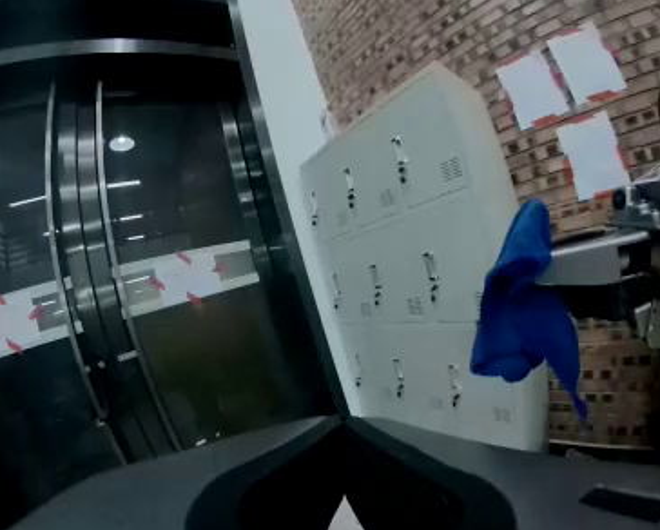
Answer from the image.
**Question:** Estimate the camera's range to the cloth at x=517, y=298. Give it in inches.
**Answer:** 7

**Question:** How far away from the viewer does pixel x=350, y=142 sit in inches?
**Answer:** 45

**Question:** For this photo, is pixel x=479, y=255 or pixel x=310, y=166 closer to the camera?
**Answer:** pixel x=479, y=255

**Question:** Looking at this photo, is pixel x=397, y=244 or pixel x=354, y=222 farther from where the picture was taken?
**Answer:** pixel x=354, y=222

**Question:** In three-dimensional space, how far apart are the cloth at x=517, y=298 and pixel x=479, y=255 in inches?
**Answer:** 28

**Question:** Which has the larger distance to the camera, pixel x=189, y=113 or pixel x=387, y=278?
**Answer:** pixel x=189, y=113

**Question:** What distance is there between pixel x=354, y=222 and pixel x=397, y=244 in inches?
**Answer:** 10

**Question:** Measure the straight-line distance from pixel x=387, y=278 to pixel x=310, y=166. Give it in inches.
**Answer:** 28

